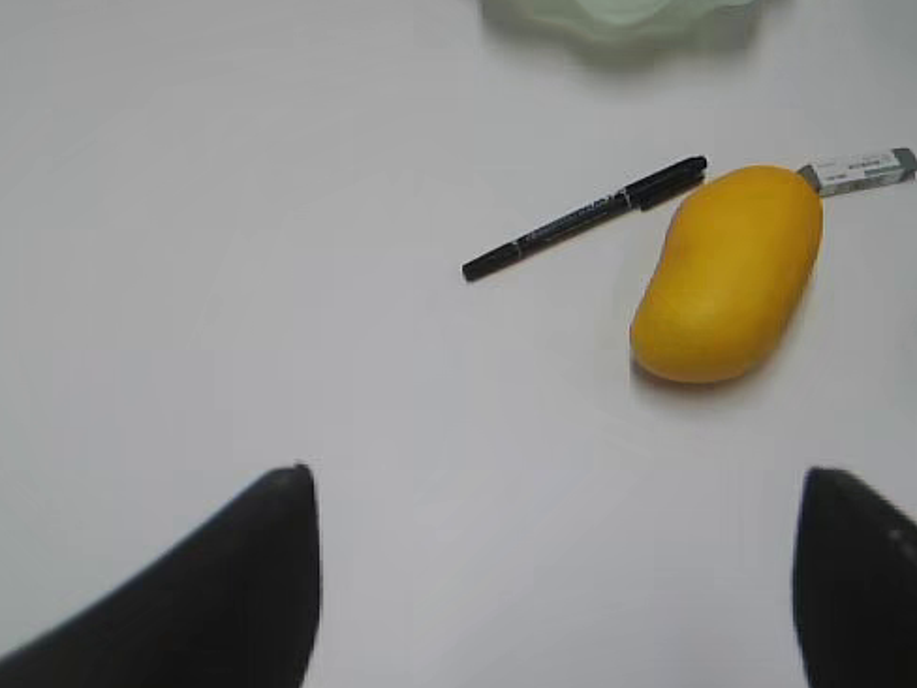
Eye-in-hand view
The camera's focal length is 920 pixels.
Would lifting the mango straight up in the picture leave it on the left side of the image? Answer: No.
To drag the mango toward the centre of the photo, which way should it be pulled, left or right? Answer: Left.
